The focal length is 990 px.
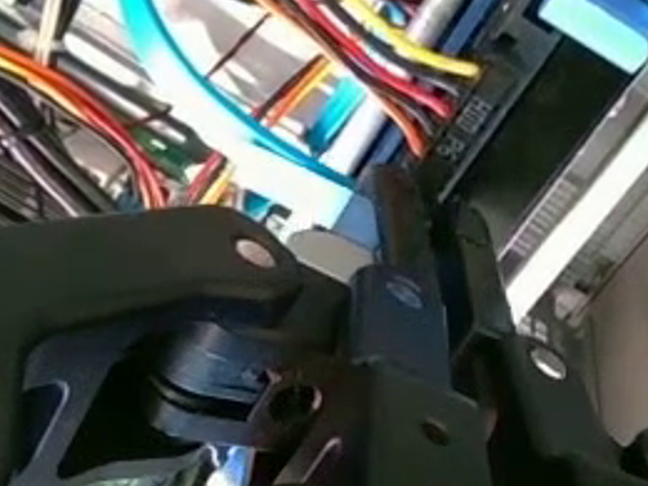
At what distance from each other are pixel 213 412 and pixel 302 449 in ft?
0.06

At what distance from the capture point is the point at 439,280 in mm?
146

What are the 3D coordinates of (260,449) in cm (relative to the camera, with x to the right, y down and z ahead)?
(-0.7, 2.4, 11.3)

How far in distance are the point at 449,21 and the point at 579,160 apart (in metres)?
0.03

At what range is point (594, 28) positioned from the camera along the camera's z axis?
143 mm

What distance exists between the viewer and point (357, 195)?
0.17 metres

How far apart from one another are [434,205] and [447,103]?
1.7cm

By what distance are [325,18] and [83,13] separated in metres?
0.19

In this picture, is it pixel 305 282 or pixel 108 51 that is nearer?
pixel 305 282

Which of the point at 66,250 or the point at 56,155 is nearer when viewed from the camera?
the point at 66,250

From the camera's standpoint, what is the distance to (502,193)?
0.539 feet

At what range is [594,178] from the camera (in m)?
0.16

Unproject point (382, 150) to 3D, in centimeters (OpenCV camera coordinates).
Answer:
(1.0, -1.6, 17.1)

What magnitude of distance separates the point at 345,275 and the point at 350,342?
0.02 meters

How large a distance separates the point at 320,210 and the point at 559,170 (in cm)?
4.1

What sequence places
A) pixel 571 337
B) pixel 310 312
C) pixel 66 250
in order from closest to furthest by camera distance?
pixel 66 250 < pixel 310 312 < pixel 571 337

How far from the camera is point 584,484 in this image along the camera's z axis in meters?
0.10

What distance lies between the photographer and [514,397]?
11.9 centimetres

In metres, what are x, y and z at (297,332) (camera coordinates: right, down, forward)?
(-0.003, 0.011, 0.121)

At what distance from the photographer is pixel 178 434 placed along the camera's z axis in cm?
11.7

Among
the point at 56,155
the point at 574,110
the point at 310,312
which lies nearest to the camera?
the point at 310,312

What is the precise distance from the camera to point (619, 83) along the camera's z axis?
15.3 cm
